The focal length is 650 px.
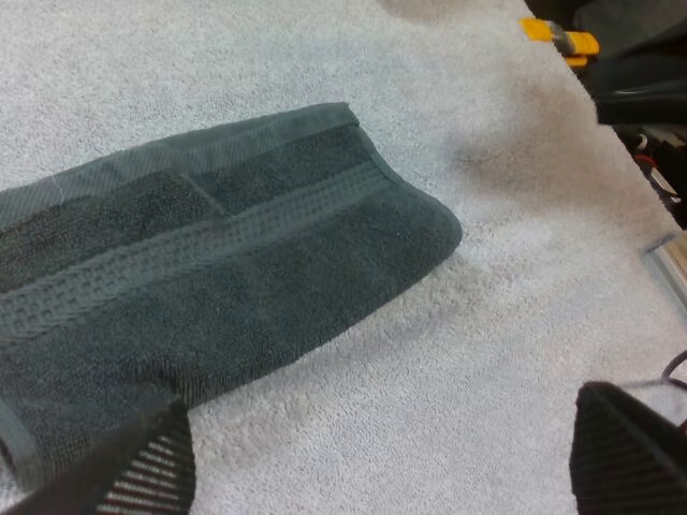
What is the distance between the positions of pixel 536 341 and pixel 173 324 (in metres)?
0.251

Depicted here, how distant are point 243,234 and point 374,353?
0.102 meters

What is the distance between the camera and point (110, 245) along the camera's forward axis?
329 mm

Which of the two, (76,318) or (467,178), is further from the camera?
(467,178)

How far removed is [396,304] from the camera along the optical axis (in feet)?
1.331

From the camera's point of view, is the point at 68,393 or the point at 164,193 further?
the point at 164,193

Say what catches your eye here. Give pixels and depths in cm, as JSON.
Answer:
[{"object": "folded towel", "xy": [214, 258], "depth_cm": 35.4}]

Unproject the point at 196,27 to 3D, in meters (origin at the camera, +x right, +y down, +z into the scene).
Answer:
(-0.105, -0.159, 0.432)

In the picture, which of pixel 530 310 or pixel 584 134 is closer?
pixel 530 310

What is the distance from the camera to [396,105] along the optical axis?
1.633 feet

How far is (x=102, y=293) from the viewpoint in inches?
12.50

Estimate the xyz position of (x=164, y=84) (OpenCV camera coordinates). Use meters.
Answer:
(-0.116, -0.112, 0.397)

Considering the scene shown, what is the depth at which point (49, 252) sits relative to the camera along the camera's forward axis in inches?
12.37

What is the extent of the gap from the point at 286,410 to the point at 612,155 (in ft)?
1.441

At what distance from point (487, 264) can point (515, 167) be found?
114 millimetres

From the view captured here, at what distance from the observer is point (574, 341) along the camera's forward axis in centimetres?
47.2

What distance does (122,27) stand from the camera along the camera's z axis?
40.1 cm

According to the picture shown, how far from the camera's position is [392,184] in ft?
1.433
